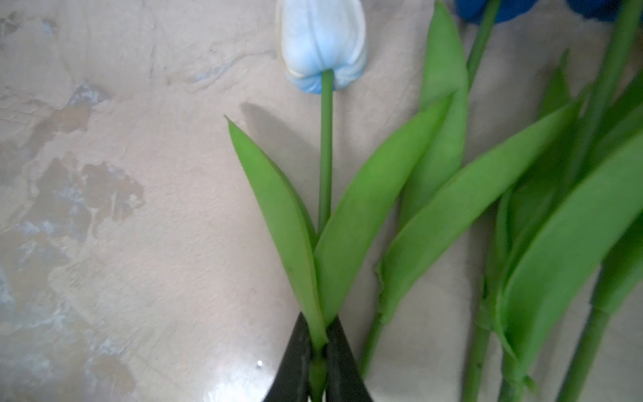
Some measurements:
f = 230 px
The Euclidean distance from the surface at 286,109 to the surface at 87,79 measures four inches.
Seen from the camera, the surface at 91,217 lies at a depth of five inches.
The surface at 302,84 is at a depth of four inches.
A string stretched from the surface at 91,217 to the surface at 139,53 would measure three inches.
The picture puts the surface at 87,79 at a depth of five inches.
